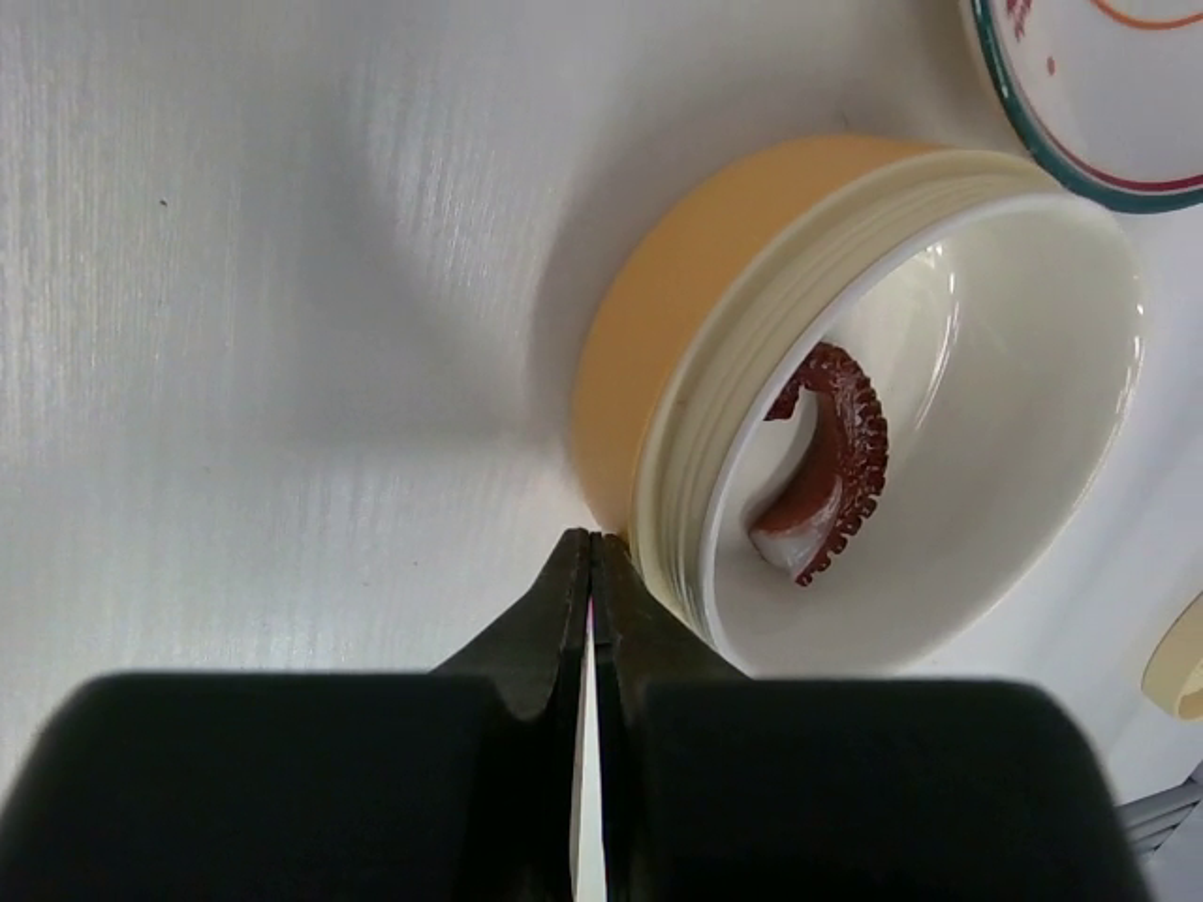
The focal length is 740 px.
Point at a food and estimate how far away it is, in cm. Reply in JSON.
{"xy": [837, 483], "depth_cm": 17.7}
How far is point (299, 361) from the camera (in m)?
0.13
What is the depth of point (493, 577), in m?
0.18
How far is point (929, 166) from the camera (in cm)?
11.8
